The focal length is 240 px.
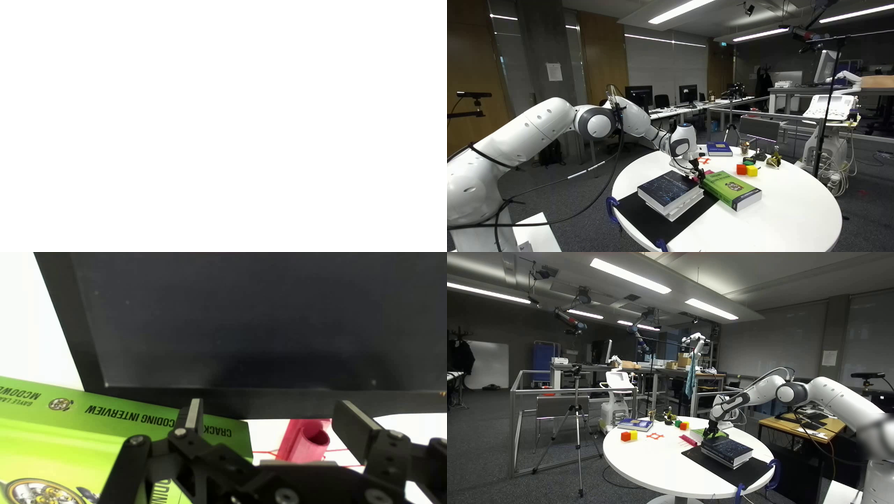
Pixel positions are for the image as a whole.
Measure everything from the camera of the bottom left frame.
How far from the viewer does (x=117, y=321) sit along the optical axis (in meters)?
0.17

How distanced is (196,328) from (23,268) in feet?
0.39

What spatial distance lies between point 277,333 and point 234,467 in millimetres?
119

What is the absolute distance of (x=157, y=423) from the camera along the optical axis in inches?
7.60

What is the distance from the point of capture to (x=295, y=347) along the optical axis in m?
0.18

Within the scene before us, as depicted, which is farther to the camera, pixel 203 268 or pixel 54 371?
pixel 54 371

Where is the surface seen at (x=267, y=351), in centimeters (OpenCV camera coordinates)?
(3.7, -2.1, 18.6)

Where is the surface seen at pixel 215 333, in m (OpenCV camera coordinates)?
(-0.004, -0.033, 0.178)

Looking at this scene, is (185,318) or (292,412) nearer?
(185,318)

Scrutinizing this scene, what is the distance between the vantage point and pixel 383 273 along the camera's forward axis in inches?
6.21

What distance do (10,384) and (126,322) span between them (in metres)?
0.11

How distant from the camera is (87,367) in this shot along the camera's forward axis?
192 mm

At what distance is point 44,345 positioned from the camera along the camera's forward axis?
18.3 cm

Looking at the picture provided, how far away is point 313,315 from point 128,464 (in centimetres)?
15.1

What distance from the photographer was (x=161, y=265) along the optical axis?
153mm

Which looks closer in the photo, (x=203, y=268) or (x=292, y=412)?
(x=203, y=268)

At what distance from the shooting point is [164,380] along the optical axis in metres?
0.20
